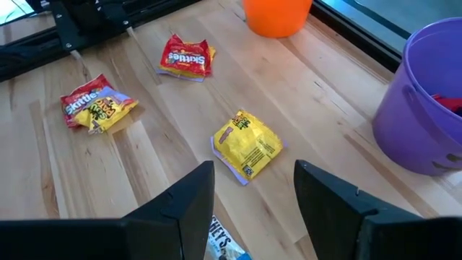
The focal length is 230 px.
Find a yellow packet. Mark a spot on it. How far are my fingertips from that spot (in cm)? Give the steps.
Where the fingertips would meet: pixel (258, 170), depth ≈ 10.9 cm
Yellow packet: pixel (247, 145), depth ≈ 29.1 cm
Ahead = object depth - fingertip depth = 29.1 - 10.9 = 18.2 cm
Right of the fingertips ≈ 0.4 cm
Down from the fingertips ≈ 0.0 cm
Total distance = √(ahead² + right² + down²) = √(18.2² + 0.4² + 0.0²) = 18.2 cm
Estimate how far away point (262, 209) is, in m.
0.268
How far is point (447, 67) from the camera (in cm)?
27.4
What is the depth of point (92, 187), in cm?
29.6
